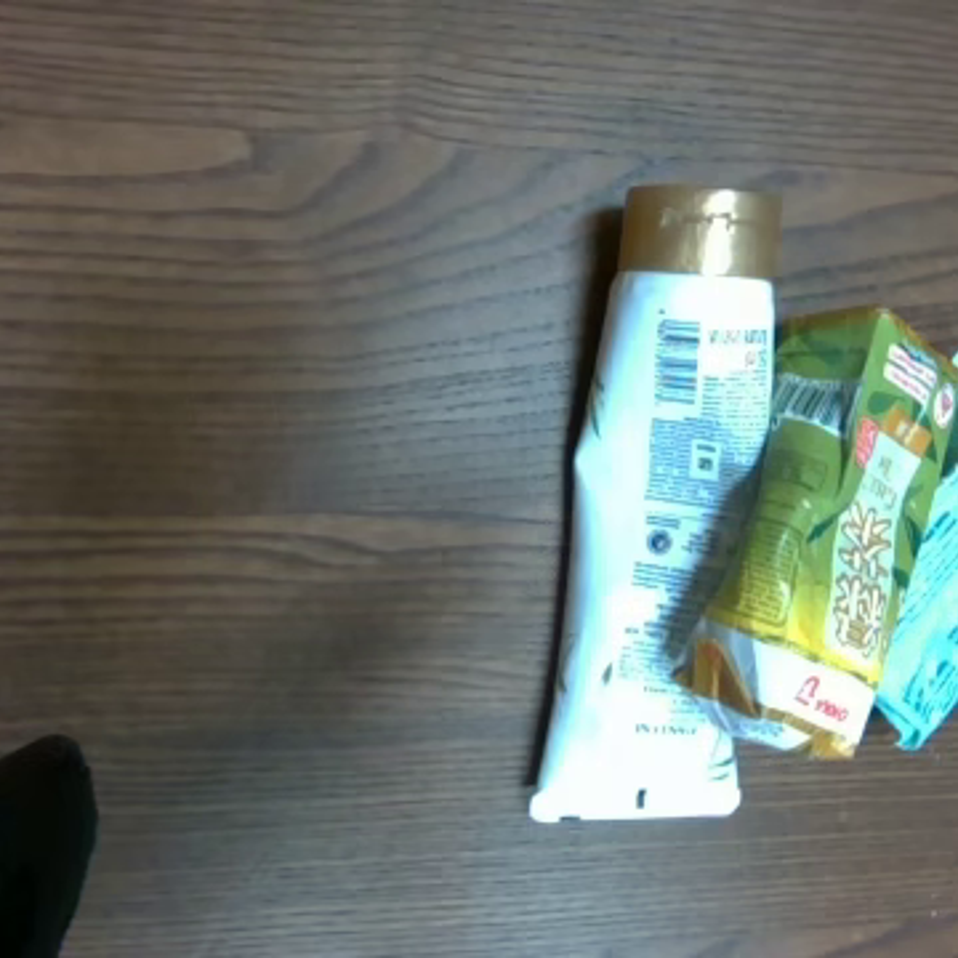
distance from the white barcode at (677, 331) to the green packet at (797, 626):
9.2 centimetres
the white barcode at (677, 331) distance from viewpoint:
25.7 centimetres
